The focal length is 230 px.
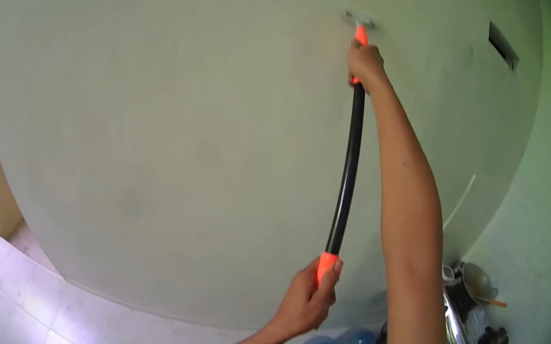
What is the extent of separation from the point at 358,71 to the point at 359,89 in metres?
0.039

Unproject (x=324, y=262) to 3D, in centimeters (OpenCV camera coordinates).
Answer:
(7.2, 12.7, 29.4)

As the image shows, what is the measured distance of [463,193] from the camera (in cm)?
73.9

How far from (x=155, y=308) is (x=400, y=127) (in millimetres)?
1433

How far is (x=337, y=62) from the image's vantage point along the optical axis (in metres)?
0.504

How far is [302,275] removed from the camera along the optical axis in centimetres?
28.7

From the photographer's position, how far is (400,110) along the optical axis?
0.906ft

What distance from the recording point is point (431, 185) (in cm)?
22.8

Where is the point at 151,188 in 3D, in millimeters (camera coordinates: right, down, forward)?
(-383, 53, 619)

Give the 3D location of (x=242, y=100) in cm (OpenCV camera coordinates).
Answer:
(-8.1, -17.7, 53.3)

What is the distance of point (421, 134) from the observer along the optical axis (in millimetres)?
541

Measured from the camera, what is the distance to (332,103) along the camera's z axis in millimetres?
551

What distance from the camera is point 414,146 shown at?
0.827ft

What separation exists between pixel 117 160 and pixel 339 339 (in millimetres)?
1522

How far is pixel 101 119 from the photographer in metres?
0.484

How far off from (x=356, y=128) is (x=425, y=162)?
0.436 ft
